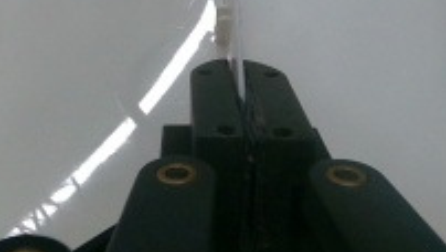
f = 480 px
> How far off is the spot at column 91, row 120 from the spot at column 122, row 83? Answer in metres.
0.019 m.
> What's the depth of the spot at column 32, row 47 in this frame?
A) 0.089 m B) 0.186 m C) 0.391 m
B
> Depth to the spot at column 288, row 25, please.
A) 0.188 m B) 0.062 m C) 0.325 m D) 0.108 m
A
> How far away does the spot at column 435, row 147 sit from the point where this was shot?
A) 0.177 m B) 0.348 m C) 0.686 m D) 1.351 m
A
> Please compare the spot at column 376, row 1 and the spot at column 305, row 149 and say which is nearer to the camera.
A) the spot at column 376, row 1 B) the spot at column 305, row 149
B
> Please report the distance between the lens and the spot at column 91, row 120.
A) 0.179 m B) 0.353 m
A
> Quick one: depth of the spot at column 122, row 83?
A) 0.310 m B) 0.891 m C) 0.183 m D) 0.525 m
C
